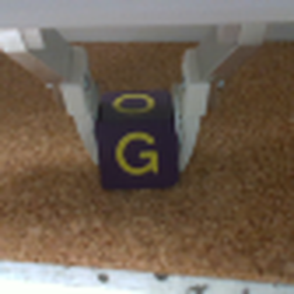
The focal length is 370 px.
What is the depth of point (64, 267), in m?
0.136
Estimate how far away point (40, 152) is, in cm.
20.0
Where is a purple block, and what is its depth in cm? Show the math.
Location: (134, 134)
Edge pixels: (99, 140), (176, 140)
Apparent size = 176 - 99 = 77 px
Real size ≈ 3.5 cm
Distance = focal length × real size / apparent size = 370 × 3.5 / 77 = 16.8 cm
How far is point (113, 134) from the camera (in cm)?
16.4
